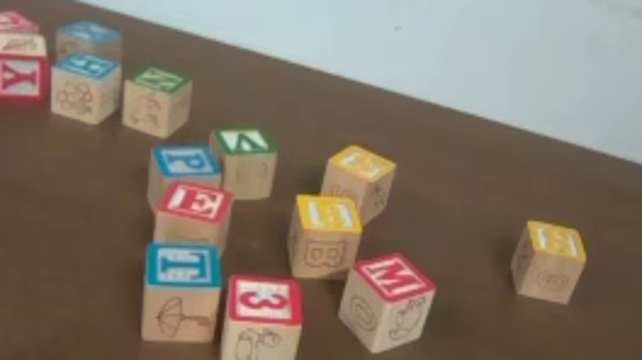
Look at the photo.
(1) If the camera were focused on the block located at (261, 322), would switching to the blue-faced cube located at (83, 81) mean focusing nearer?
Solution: no
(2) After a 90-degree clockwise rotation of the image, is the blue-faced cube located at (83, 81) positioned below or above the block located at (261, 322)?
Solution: above
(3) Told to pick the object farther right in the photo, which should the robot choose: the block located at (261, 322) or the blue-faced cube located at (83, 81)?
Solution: the block
